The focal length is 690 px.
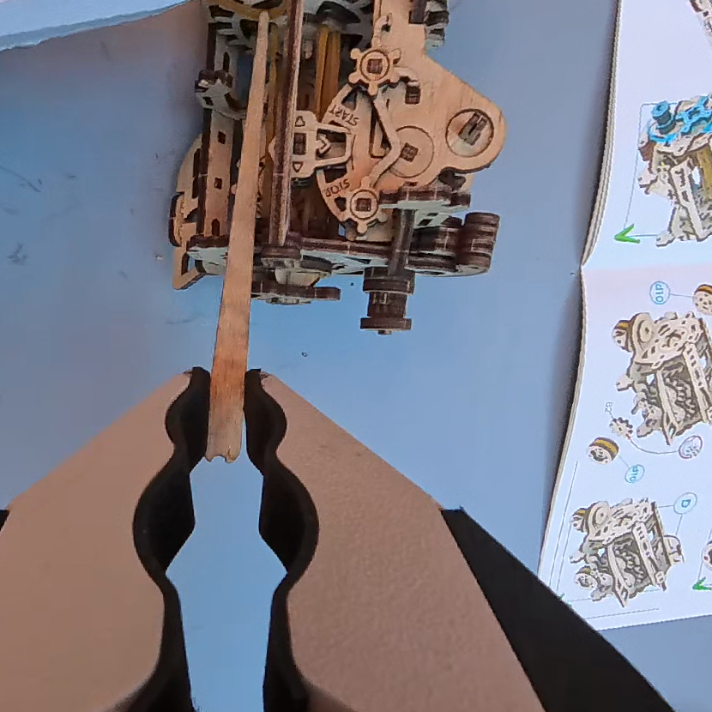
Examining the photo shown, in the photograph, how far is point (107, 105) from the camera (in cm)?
19.6

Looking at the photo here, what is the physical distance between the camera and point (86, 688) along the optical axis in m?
0.06

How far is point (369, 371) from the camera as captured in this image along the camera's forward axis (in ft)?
0.80

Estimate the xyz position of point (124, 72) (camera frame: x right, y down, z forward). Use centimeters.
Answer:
(-6.7, -7.9, 19.7)

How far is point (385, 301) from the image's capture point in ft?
0.59

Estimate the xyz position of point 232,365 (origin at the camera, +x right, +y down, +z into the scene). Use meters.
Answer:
(-0.028, 0.003, 0.148)

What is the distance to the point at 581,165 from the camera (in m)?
0.25

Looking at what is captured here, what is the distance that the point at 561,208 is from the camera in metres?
0.26

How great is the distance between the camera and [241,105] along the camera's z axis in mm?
184

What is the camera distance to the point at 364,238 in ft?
0.54

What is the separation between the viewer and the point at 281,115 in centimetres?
15.5
